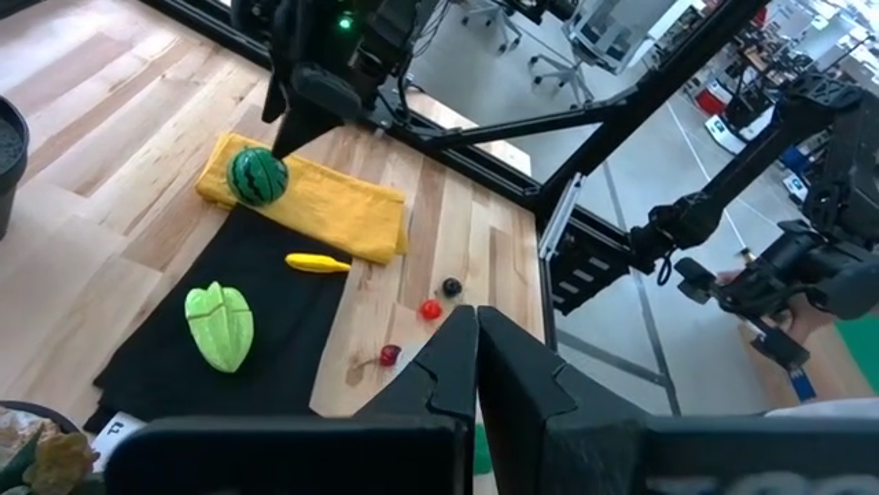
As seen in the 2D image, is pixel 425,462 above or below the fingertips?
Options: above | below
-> below
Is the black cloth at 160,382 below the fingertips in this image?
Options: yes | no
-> yes
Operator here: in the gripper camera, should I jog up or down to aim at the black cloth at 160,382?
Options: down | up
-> down
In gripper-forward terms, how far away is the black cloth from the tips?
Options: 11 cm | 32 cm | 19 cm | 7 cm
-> 19 cm
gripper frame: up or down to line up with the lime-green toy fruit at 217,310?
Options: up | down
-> down
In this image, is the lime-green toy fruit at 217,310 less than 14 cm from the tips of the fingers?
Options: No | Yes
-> No
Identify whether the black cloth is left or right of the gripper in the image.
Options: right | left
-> left
